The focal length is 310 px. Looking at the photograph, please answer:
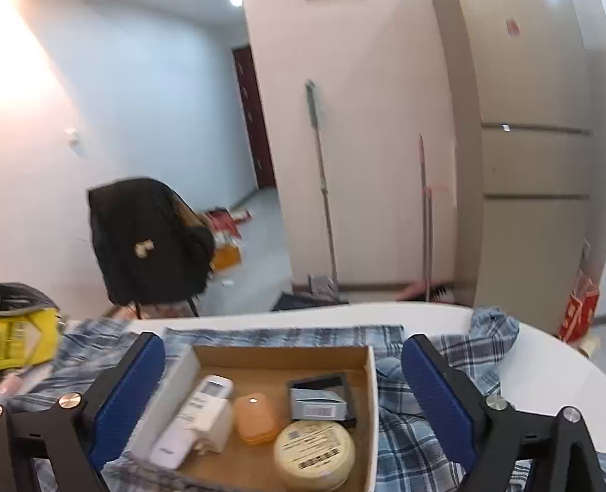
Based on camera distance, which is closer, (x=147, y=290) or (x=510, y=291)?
(x=510, y=291)

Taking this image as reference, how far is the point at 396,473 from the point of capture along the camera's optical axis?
227 mm

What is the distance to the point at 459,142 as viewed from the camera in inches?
48.75

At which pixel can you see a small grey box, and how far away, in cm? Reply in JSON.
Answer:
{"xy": [316, 401], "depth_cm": 25.6}

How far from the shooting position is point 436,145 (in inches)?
53.66

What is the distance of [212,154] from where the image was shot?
3.357 metres

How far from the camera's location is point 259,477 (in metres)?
0.242

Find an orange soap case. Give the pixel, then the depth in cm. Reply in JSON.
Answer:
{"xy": [258, 418], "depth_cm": 29.2}

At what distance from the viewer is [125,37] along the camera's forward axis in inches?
73.76

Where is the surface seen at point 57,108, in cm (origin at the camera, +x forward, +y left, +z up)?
(138.1, 154.6, 89.9)

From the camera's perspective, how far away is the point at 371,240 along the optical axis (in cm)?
164.0

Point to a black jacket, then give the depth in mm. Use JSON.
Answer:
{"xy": [145, 240], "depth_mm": 1370}

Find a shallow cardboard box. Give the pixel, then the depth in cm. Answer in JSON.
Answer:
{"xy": [370, 397], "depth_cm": 29.7}

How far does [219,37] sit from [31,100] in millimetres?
3055

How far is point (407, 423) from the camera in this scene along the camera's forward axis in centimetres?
26.9

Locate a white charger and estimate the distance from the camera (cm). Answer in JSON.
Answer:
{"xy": [215, 433], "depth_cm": 26.3}

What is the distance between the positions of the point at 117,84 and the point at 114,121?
332 millimetres

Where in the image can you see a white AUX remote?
[193, 420]

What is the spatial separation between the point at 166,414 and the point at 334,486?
213 mm

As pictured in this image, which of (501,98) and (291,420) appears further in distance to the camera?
(501,98)

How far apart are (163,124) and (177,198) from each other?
1.548 m

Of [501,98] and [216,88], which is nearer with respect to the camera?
[501,98]

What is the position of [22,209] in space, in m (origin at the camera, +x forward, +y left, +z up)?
(1.202, 1.560, 0.213)
